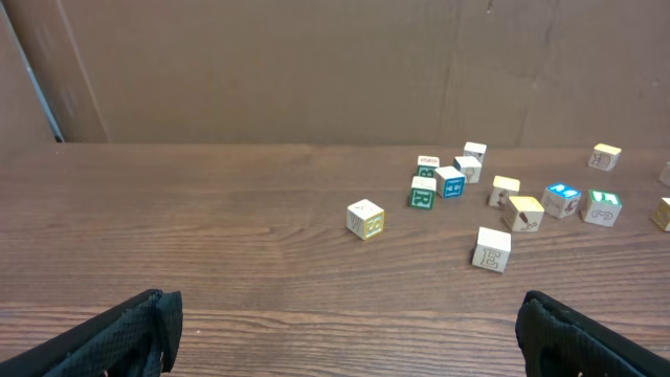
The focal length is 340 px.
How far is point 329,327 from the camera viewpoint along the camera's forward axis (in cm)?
28.6

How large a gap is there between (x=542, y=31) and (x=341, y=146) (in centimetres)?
36.6

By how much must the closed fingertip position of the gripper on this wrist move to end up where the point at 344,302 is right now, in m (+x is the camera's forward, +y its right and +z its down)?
(0.214, 0.009, 0.069)

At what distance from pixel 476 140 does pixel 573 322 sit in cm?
59.7

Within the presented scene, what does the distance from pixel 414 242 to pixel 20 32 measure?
77.0 centimetres

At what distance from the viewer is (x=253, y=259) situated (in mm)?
359

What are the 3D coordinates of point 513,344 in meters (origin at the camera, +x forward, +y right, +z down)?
(0.271, 0.143, 0.124)

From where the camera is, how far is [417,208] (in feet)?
1.45

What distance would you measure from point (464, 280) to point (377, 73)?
0.38 m

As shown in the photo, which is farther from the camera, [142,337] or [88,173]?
[88,173]

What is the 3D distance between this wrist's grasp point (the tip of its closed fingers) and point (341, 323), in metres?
0.21

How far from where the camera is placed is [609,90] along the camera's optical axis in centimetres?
56.3

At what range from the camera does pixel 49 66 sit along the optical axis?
0.63 metres

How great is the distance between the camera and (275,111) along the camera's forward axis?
62.9 cm

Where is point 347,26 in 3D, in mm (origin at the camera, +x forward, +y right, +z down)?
(544, 17, -261)

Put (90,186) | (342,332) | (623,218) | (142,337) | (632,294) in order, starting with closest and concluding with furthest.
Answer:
(142,337), (342,332), (632,294), (623,218), (90,186)

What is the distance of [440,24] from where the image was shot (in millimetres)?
530

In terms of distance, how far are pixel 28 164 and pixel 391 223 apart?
1.973ft

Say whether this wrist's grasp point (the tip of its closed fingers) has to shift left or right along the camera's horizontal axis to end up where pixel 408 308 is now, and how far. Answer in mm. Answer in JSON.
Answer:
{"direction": "right", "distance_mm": 66}

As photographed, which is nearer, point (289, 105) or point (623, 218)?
point (623, 218)

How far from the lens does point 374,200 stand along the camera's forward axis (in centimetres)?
45.7

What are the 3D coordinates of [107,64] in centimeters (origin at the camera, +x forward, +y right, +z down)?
(61.8, -42.1, -23.0)

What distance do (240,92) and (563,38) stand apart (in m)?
0.54

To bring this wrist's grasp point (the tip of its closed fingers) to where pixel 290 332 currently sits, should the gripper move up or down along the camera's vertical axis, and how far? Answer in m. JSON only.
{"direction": "down", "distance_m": 0.085}

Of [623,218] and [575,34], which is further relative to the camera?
[575,34]

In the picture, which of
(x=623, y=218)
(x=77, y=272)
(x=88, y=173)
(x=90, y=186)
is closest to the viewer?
(x=77, y=272)

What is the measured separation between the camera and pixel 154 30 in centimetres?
58.0
